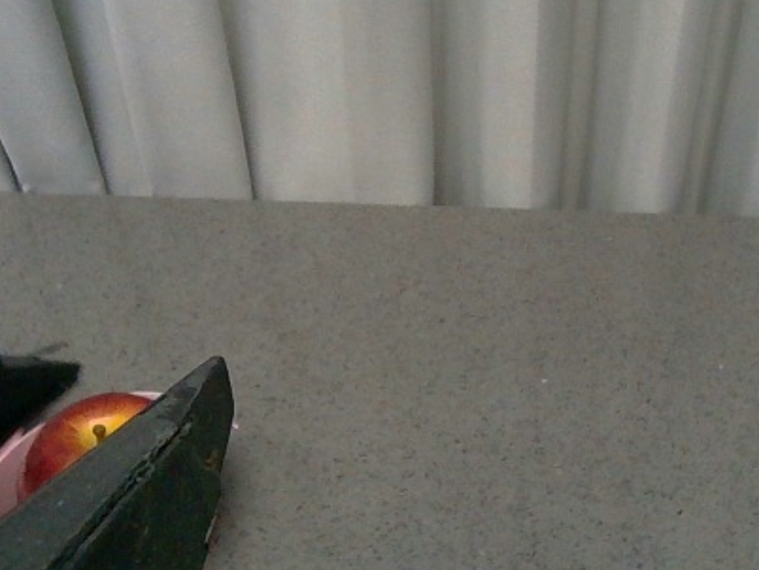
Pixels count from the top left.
- vertical aim offset for the apple near (x=91, y=419), gripper frame: 22 centimetres down.
- remaining stroke from the jaw tips to the apple near (x=91, y=419): 20 centimetres.
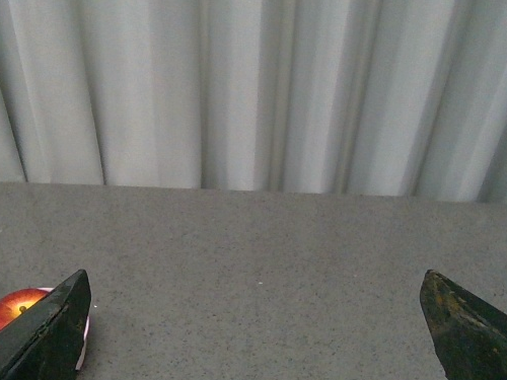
- vertical aim offset for the apple near (x=18, y=301), gripper frame: 22 centimetres down.
- remaining stroke from the jaw tips to the apple near (x=18, y=301): 20 centimetres.
